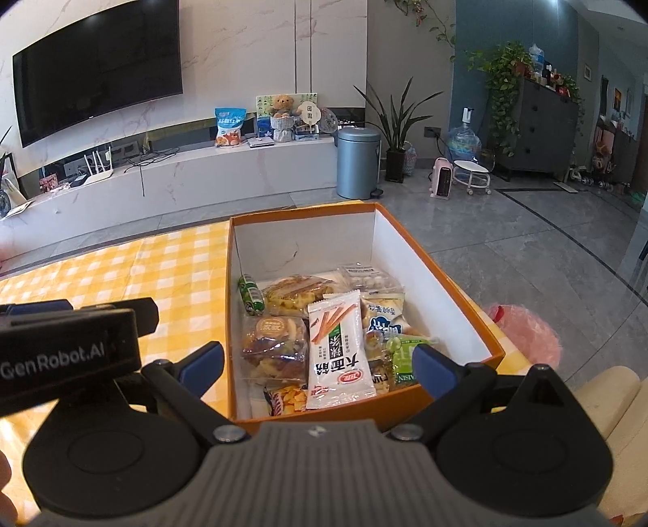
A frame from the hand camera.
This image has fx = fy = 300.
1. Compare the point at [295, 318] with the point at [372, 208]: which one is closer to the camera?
Looks like the point at [295, 318].
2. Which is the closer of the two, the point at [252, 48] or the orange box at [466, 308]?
It looks like the orange box at [466, 308] is nearer.
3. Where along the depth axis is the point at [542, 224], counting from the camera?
It's 1.59 m away.
